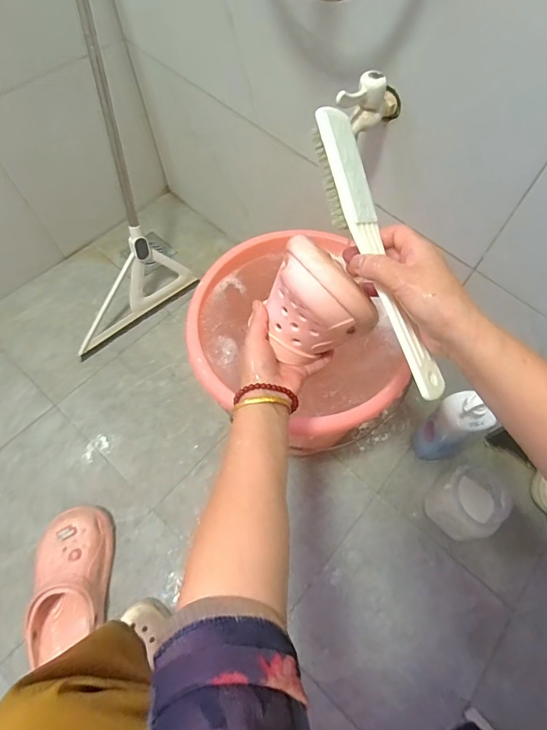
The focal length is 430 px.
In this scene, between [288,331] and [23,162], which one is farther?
[23,162]

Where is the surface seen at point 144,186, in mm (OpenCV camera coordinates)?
(-340, -484, 1155)

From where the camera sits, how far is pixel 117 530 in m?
0.848

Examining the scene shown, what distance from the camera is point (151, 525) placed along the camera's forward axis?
854mm

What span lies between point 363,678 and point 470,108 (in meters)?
0.861

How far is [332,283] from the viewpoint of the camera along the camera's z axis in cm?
36.6

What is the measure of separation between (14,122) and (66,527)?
747 mm

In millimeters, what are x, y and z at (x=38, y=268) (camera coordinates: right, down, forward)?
(-644, -273, 1239)

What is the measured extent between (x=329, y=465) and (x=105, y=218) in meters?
0.852

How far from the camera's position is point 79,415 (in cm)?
93.0

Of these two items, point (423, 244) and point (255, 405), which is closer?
point (423, 244)

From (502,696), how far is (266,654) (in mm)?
695

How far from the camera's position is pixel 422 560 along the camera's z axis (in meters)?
0.808

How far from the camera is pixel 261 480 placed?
35.4cm

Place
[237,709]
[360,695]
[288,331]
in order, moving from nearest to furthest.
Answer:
[237,709]
[288,331]
[360,695]

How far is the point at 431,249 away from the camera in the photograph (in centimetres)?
31.9

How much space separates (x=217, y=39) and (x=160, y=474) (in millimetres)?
774

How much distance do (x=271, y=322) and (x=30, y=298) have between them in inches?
32.76

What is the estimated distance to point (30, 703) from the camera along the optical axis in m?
0.343

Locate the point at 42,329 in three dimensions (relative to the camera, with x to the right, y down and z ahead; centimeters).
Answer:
(-52.0, -8.7, 103.0)

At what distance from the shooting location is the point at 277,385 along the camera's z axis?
0.425 m

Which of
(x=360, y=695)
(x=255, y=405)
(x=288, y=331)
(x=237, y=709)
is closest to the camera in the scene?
(x=237, y=709)

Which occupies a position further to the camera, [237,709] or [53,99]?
[53,99]
